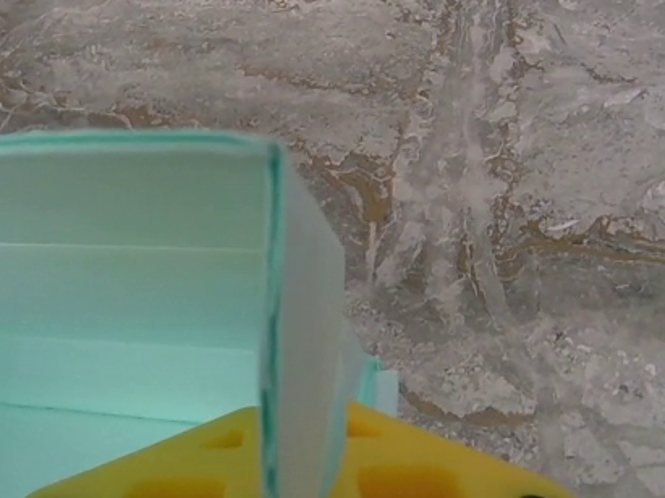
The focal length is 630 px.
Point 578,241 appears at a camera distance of 216 mm.
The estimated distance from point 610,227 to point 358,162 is 89 mm.
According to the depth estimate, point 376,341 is 210 mm from the camera.
